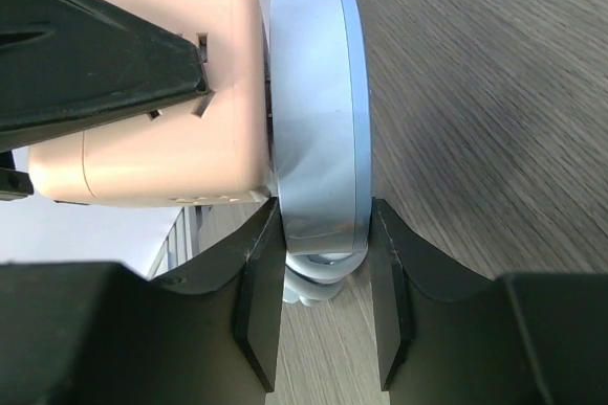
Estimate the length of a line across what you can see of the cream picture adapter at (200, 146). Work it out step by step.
True span ≈ 8.4 cm
Edges: (30, 146), (370, 146)
Span in pixels = 370 - 30 = 340 px
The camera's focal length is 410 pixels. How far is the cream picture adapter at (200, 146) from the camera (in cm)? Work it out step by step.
Depth = focal length · true span / span in pixels = 410 · 8.4 / 340 = 10.1 cm
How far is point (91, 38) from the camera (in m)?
0.10
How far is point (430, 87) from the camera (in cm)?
21.1
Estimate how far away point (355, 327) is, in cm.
21.7
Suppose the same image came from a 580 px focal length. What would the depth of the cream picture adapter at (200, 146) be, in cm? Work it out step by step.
Depth = focal length · true span / span in pixels = 580 · 8.4 / 340 = 14.3 cm
